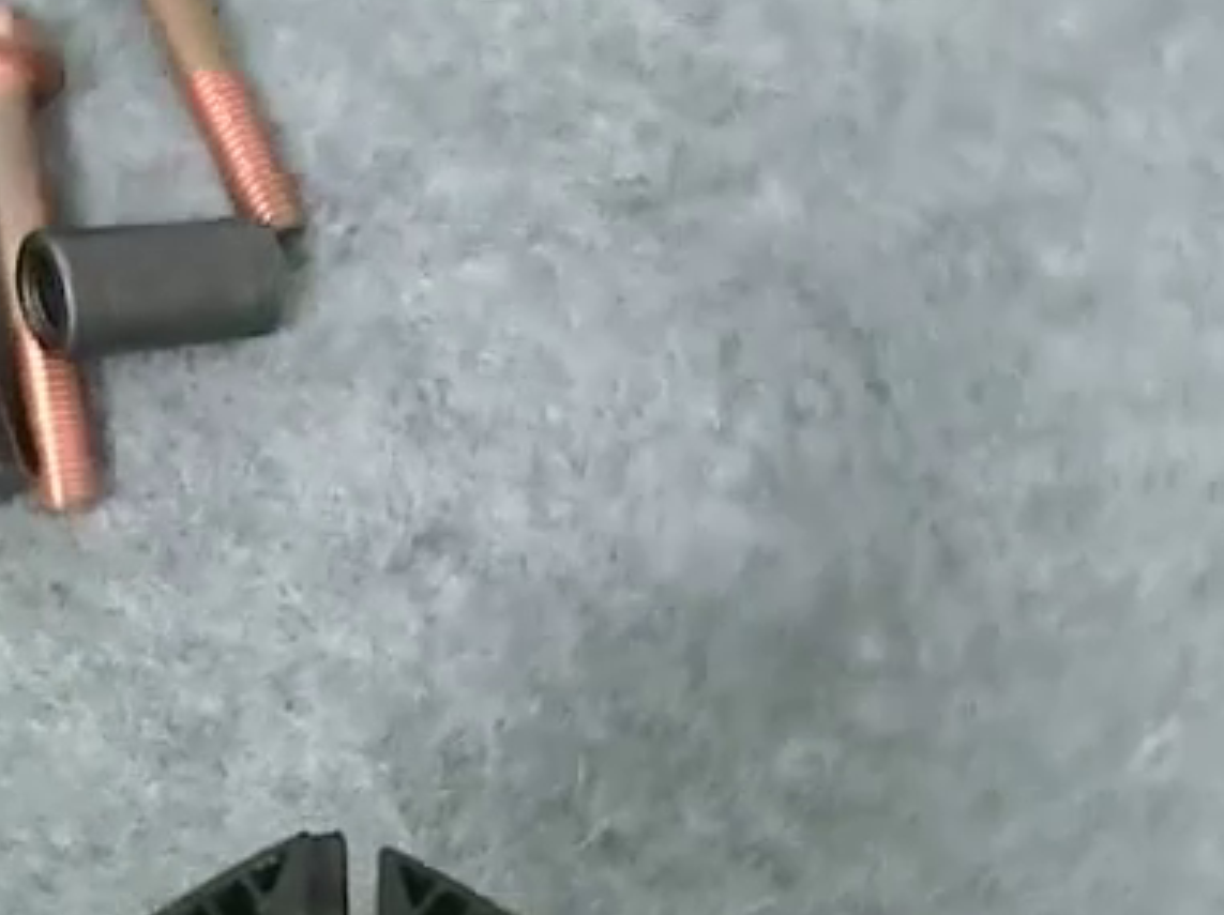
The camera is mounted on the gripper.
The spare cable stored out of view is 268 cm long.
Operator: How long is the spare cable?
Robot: 268 cm
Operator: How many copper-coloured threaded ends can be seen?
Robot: Two copper-coloured threaded ends can be seen.
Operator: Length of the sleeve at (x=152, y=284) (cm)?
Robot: 3.9 cm.
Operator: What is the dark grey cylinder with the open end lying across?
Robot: It is lying across the bolt on the left.
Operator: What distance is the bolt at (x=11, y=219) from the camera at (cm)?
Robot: 21.3 cm.
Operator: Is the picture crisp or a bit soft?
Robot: The picture is a bit soft, with fine detail blurred.
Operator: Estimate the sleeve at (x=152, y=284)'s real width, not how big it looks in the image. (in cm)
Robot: 1.7 cm.
